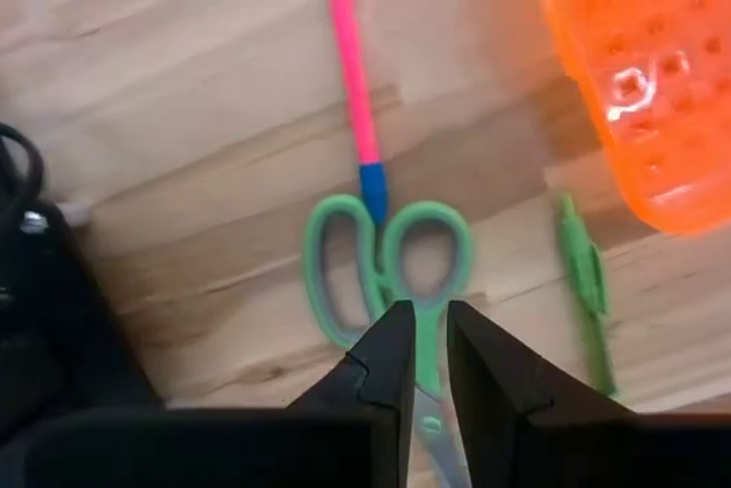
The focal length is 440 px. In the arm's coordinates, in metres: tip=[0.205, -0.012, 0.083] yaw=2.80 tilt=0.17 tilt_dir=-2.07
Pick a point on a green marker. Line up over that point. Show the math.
Green marker: at (585, 286)
Spot straight below the gripper: (413, 252)
Error right in the picture ≈ 0.079 m
Error up in the picture ≈ -0.016 m
Picture right, in the arm's axes = (cos(yaw), sin(yaw)) = (cos(2.80), sin(2.80)) = (-0.942, 0.335)
Picture up, in the arm's axes = (-sin(yaw), cos(yaw)) = (-0.335, -0.942)
Move = error right × picture right + error up × picture up = 0.079 × (-0.942, 0.335) + (-0.016) × (-0.335, -0.942) = (-0.069, 0.042) m
Target = tip + move = (0.205, -0.012) + (-0.069, 0.042) = (0.136, 0.030) m
Distance to move = √((-0.069)² + 0.042²) = 0.081 m
Lined up before moving (within 0.02 m)? 0.081 ≥ 0.02, so no
